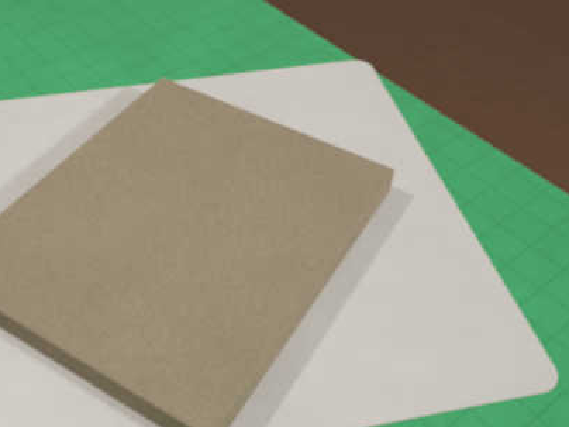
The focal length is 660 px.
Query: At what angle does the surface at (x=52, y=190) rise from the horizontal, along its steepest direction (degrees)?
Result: 0
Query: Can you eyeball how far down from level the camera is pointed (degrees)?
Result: 46
